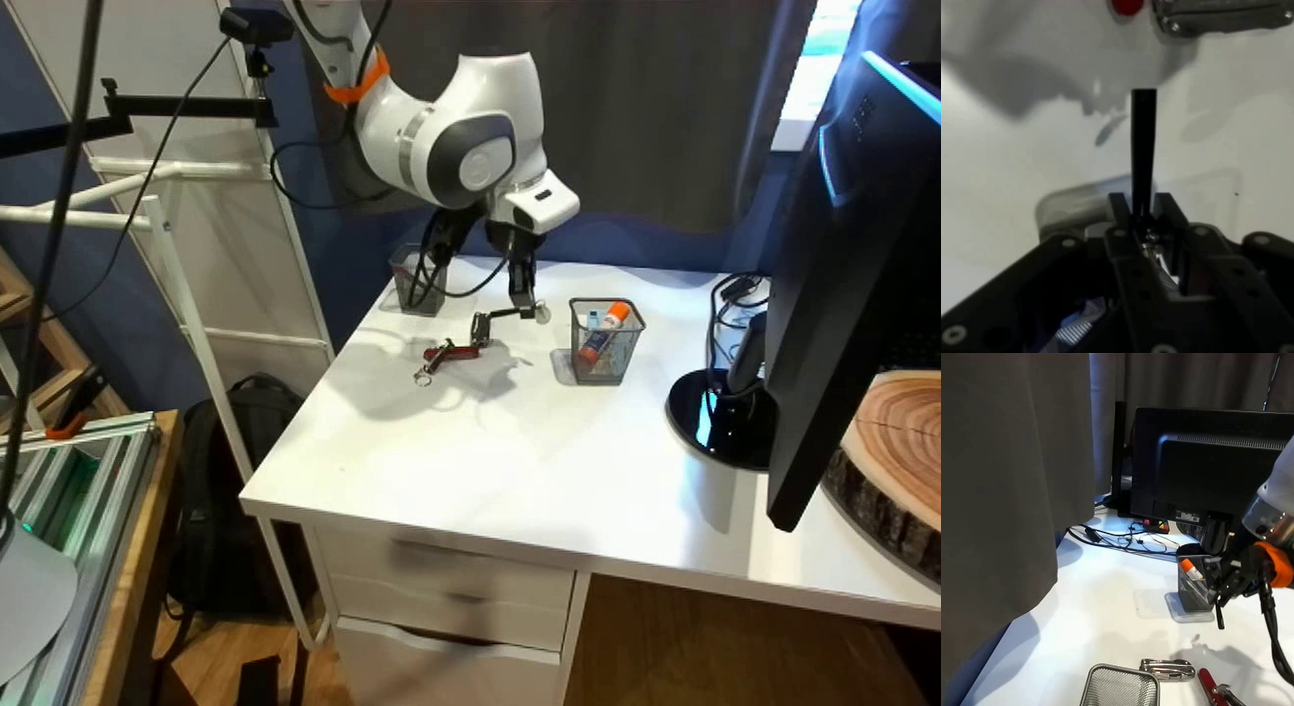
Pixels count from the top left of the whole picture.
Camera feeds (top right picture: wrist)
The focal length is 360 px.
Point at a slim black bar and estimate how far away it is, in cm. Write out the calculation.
Location: (1143, 146)
Endpoints: (1142, 217), (1144, 88)
Size in the image = sqrt((1144 - 1142)^2 + (217 - 88)^2) = 129 px
Actual size ≈ 5.6 cm
Distance from the camera = focal length * actual size / size in the image = 360 * 5.6 / 129 = 15.6 cm
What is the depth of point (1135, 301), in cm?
8.6
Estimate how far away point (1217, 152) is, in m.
0.306
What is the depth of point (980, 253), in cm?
30.2
